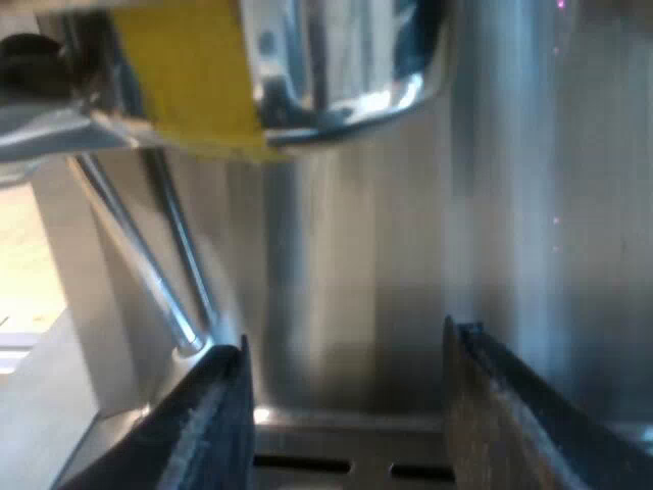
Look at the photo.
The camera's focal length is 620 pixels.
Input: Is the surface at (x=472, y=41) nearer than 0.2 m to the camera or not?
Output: Yes
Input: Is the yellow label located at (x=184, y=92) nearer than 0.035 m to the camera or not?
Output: No
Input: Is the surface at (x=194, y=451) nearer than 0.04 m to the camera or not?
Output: No
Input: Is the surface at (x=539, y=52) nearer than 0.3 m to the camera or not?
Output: Yes
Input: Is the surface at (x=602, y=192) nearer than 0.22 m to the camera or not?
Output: Yes
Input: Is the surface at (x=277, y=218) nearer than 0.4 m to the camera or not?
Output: Yes
